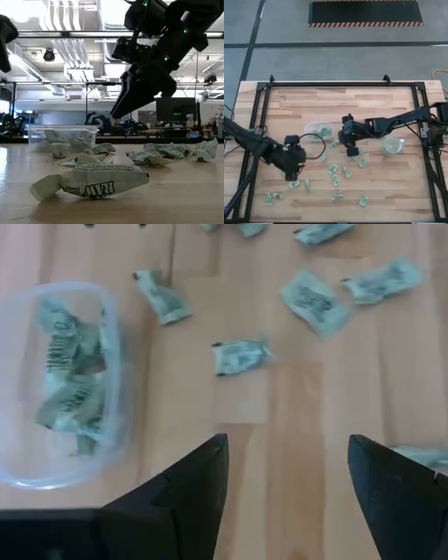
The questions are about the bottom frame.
**Question:** How far to the side of the end effector does the tub located at [50, 384] lie? Round it. Reply in plain English.
**Answer:** 17 cm left, more or less.

**Question:** Is the tub located at [50, 384] beyond where the jaws end up after a 7 cm advance along their pointing direction?
**Answer:** yes

